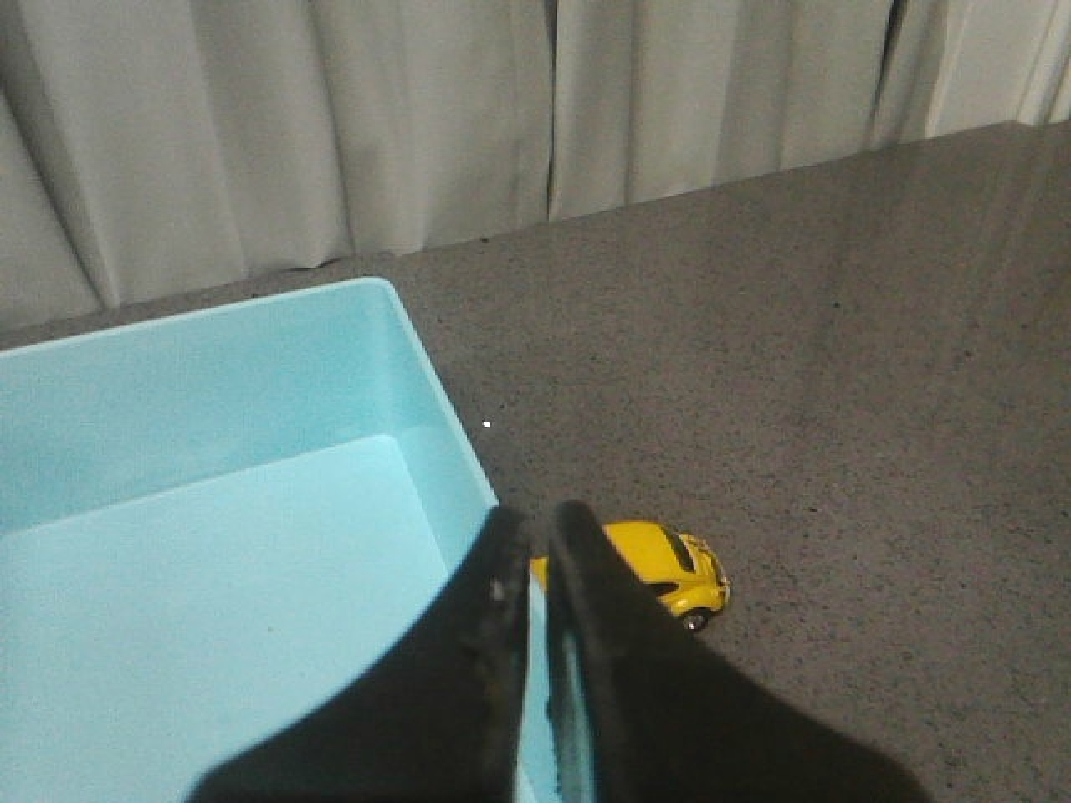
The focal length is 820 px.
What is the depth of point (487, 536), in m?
0.101
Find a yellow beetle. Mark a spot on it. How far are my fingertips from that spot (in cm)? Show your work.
Where the fingertips would meet: at (533, 602), depth ≈ 11.6 cm
Yellow beetle: at (675, 564), depth ≈ 37.0 cm
Ahead = object depth - fingertip depth = 37.0 - 11.6 = 25.4 cm
Right of the fingertips ≈ 6.3 cm
Down from the fingertips ≈ 5.5 cm
Distance = sqrt(ahead^2 + right^2 + down^2) = sqrt(25.4^2 + 6.3^2 + 5.5^2) = 26.7 cm
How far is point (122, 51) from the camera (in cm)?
50.8
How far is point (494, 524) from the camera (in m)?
0.107
